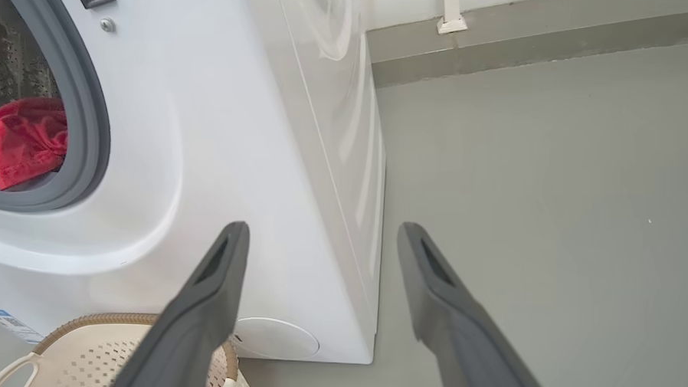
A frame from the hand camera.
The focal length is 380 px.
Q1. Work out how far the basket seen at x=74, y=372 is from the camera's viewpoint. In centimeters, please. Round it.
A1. Roughly 46 centimeters.

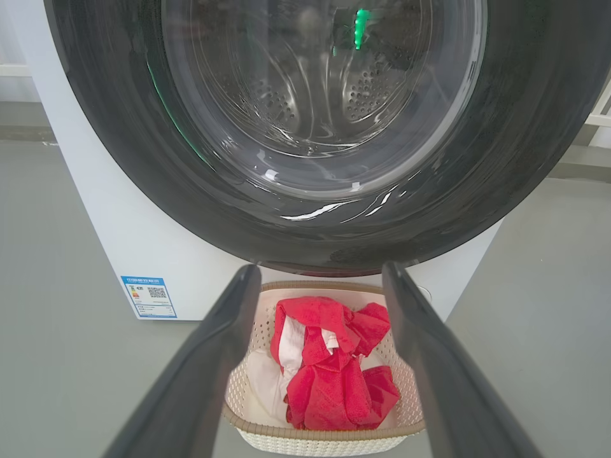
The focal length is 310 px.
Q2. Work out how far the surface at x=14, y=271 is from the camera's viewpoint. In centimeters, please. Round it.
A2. Roughly 60 centimeters.

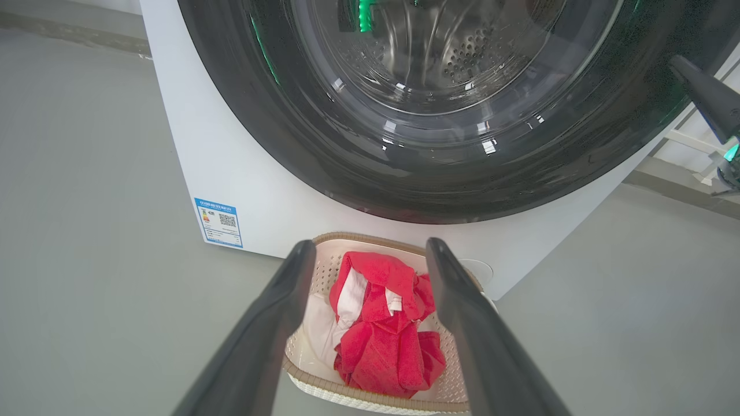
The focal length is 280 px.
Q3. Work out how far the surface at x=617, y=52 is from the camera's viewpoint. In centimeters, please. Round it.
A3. Roughly 27 centimeters.

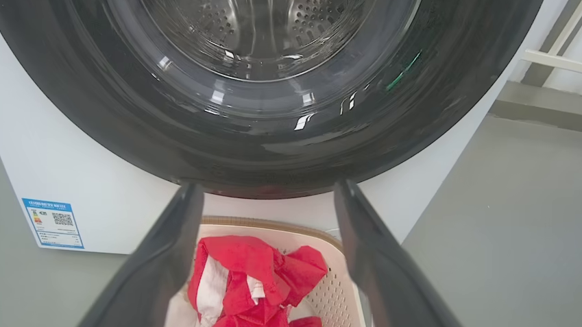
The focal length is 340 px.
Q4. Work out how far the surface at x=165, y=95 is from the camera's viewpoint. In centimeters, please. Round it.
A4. Roughly 37 centimeters.

